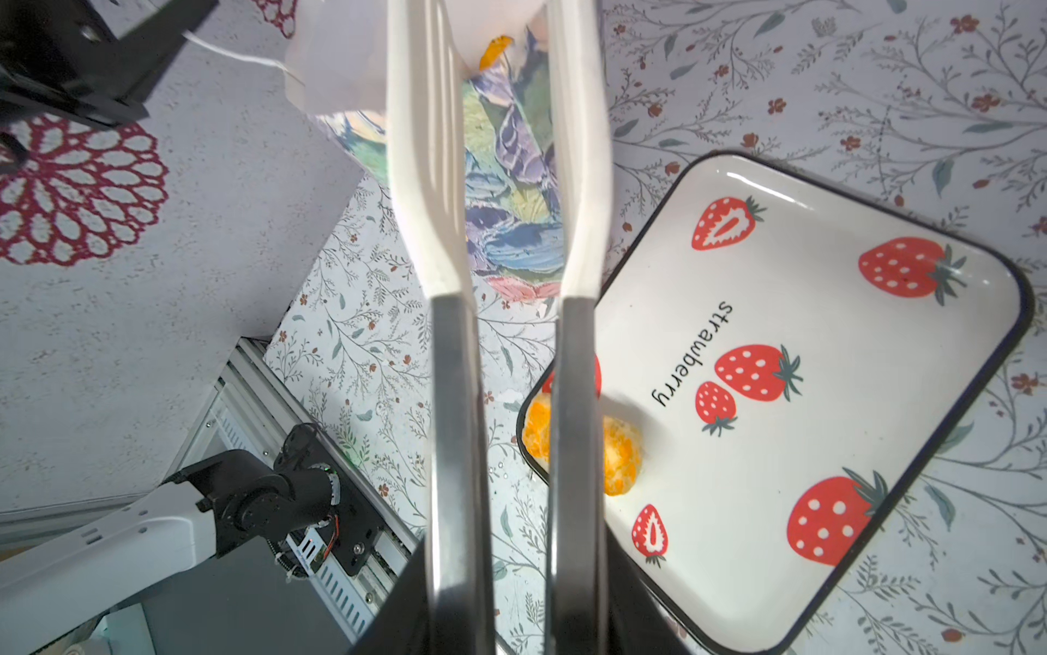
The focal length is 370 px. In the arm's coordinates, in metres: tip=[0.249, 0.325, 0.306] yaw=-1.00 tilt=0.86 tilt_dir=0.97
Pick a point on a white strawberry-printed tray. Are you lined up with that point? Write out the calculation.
White strawberry-printed tray: pixel (808, 328)
Spot straight below the gripper: (635, 468)
Offset right in the picture ≈ 0.149 m
Offset up in the picture ≈ 0.105 m
Picture right, in the arm's axes = (cos(yaw), sin(yaw)) = (cos(-1.00), sin(-1.00)) = (0.540, -0.841)
Picture up, in the arm's axes = (-sin(yaw), cos(yaw)) = (0.841, 0.540)
Move = offset right · picture right + offset up · picture up = 0.149 · (0.540, -0.841) + 0.105 · (0.841, 0.540) = (0.169, -0.069) m
Target = tip + move = (0.249, 0.325) + (0.169, -0.069) = (0.418, 0.256) m
Distance to move = √(0.169² + (-0.069)²) = 0.183 m
Lined up (within 0.02 m)? 0.183 ≥ 0.02, so no
